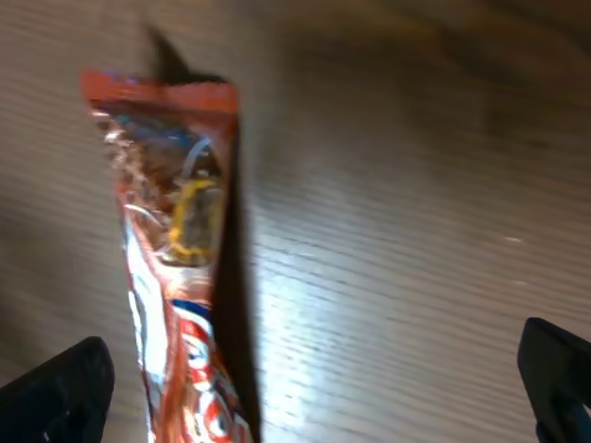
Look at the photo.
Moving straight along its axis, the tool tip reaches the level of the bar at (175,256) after 4.2 cm.
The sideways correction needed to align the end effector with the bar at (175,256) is 4.2 cm to the left.
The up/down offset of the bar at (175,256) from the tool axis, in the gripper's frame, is 0.5 cm up.
